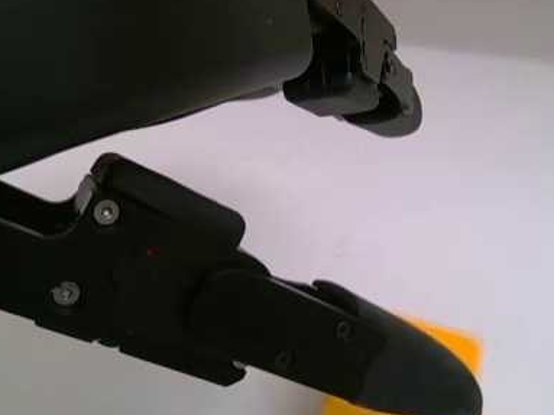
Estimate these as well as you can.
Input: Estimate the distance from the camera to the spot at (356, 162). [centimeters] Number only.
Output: 37.7
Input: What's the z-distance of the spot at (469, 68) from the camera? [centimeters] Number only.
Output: 47.4
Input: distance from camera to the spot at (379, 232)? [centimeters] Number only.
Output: 33.3
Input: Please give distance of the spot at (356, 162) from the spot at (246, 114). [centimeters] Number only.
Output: 8.8
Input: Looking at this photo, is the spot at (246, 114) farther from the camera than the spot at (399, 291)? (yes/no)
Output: yes
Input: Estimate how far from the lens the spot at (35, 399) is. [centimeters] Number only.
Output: 24.4
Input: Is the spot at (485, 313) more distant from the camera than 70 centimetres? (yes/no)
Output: no
